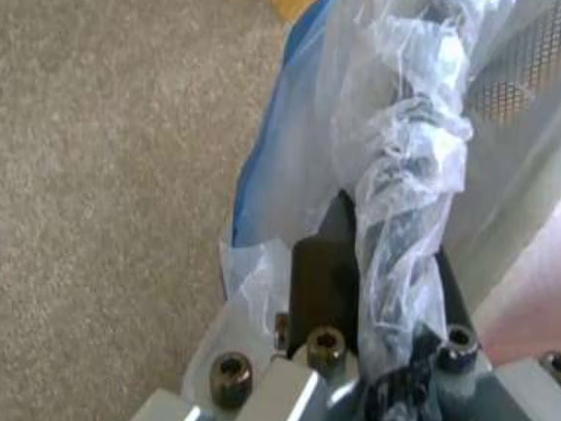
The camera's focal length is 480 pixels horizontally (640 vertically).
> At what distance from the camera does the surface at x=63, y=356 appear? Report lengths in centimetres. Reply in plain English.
Estimated at 35.4 centimeters.
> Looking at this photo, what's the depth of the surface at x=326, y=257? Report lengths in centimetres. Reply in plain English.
Its depth is about 11.8 centimeters.
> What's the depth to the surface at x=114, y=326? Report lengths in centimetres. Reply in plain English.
I'd estimate 37.0 centimeters.
